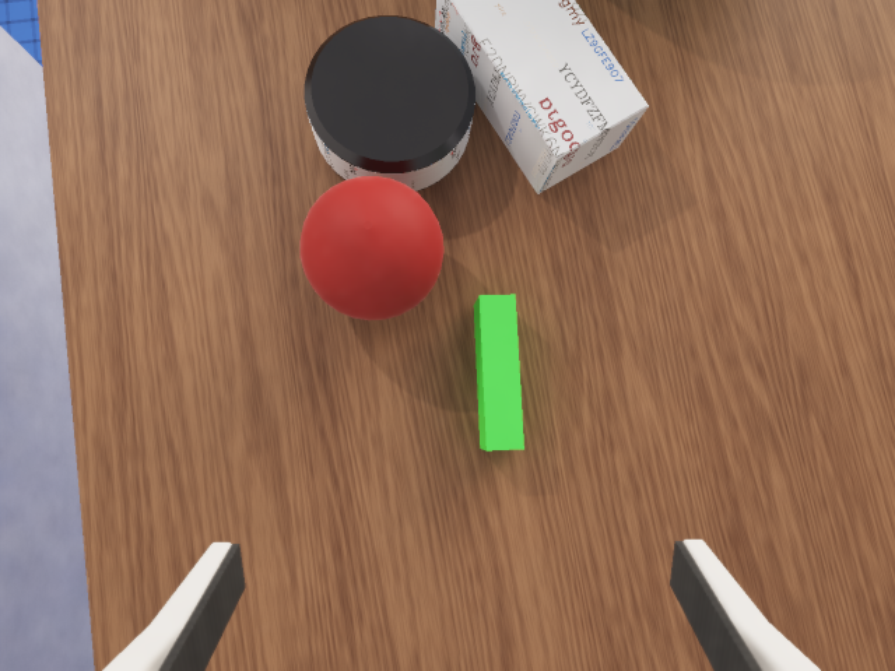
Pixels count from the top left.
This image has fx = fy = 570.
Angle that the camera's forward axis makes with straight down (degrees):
10
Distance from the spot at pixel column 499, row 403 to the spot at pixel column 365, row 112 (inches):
6
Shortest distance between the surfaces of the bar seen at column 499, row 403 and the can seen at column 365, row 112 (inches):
3
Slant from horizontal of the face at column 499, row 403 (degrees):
0
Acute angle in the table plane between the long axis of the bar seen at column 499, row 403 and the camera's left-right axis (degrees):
88
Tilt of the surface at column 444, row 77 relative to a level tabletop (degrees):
0
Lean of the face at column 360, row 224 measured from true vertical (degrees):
83
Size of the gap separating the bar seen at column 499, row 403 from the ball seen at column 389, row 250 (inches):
1
